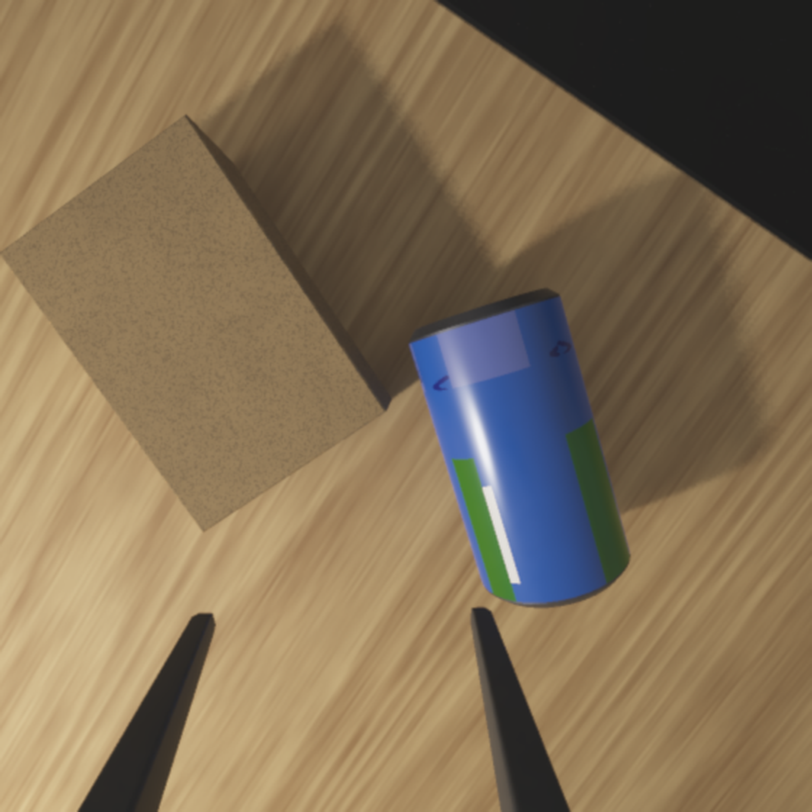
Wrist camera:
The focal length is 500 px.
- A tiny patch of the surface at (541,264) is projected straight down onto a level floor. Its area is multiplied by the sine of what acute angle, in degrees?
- 90°
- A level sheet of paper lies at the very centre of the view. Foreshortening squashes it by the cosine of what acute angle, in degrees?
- 7°
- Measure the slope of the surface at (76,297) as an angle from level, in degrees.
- 0°
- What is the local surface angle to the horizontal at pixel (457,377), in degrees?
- 35°
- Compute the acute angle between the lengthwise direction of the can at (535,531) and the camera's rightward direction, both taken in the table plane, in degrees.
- 73°
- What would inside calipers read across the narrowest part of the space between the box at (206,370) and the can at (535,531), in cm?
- 1.6 centimetres
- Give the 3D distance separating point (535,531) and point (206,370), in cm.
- 14.4 centimetres
